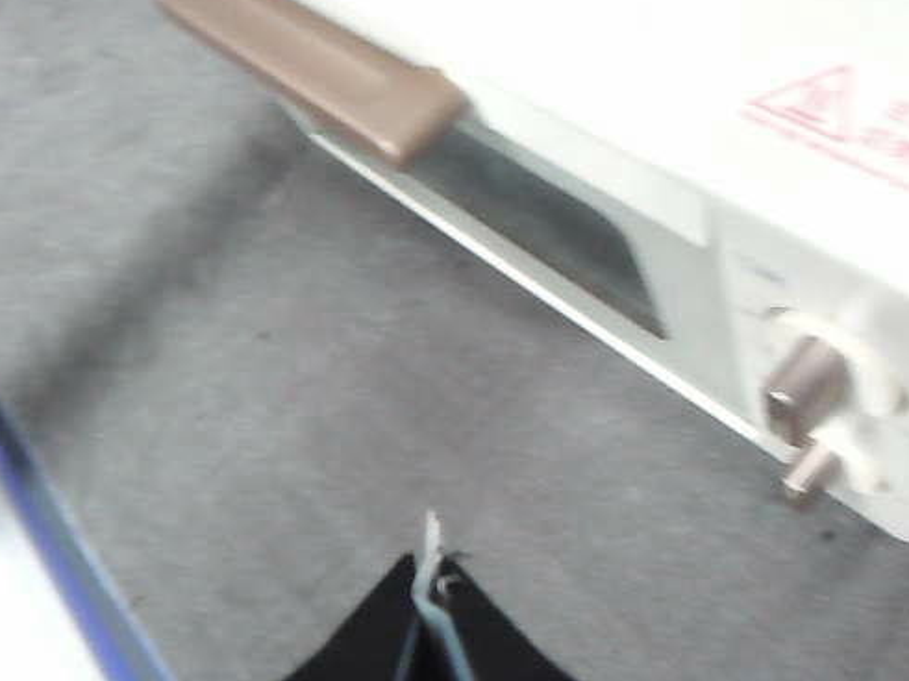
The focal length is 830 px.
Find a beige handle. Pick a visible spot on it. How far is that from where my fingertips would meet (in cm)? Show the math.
Where the fingertips would meet: at (428, 574), depth ≈ 13.4 cm
Beige handle: at (387, 102), depth ≈ 22.7 cm
Forward = object depth - fingertip depth = 22.7 - 13.4 = 9.3 cm
Right of the fingertips ≈ -1.1 cm
Down from the fingertips ≈ -11.1 cm
Distance = √(forward² + right² + down²) = √(9.3² + (-1.1)² + (-11.1)²) = 14.5 cm
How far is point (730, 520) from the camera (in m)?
0.34
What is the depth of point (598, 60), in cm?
19.1
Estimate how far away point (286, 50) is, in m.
0.25
